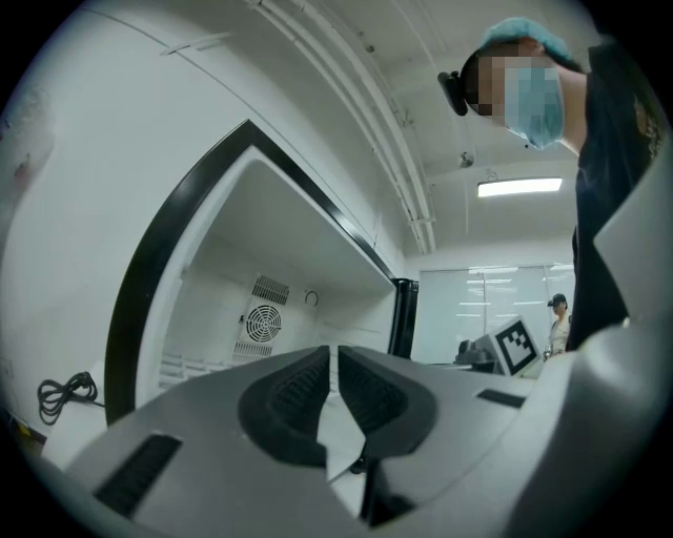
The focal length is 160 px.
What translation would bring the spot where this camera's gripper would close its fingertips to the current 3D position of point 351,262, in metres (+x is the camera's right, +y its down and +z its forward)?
(0.019, -0.063, 0.163)

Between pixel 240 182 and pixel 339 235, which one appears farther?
pixel 339 235

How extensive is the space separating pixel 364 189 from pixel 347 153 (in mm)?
433

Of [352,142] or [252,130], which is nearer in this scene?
[252,130]

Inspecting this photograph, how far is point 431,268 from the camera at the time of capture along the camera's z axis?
267.6 cm

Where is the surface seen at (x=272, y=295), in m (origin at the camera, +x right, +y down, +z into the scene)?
(-0.142, 0.062, 0.338)

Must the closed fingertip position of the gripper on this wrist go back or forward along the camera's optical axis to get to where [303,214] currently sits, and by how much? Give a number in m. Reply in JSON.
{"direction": "forward", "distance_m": 0.069}

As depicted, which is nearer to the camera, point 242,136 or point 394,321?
point 242,136

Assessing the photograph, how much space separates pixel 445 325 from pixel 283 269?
2893 mm

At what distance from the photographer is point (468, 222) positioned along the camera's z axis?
98.54 inches

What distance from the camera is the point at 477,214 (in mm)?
2257

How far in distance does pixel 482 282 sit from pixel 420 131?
2.553m

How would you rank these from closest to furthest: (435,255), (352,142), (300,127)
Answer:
1. (300,127)
2. (352,142)
3. (435,255)

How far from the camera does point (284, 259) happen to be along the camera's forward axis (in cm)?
31.1

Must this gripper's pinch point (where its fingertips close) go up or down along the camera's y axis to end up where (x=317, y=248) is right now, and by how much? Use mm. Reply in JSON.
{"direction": "up", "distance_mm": 84}

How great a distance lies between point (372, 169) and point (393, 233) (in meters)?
1.010

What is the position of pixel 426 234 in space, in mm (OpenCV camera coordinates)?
(1518, -560, 2438)

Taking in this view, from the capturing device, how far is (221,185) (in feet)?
0.305

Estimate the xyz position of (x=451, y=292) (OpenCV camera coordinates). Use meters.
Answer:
(2.018, 0.433, 2.405)

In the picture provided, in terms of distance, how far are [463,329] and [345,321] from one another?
2.813 metres

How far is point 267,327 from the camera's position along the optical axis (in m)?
0.312

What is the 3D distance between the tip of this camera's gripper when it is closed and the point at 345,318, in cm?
30.3

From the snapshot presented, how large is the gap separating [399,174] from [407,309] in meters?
1.738

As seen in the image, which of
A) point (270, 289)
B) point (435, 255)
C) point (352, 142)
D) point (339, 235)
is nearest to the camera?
point (339, 235)

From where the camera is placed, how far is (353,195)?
150.2 cm

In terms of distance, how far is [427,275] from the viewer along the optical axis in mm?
2726

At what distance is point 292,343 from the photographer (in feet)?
1.207
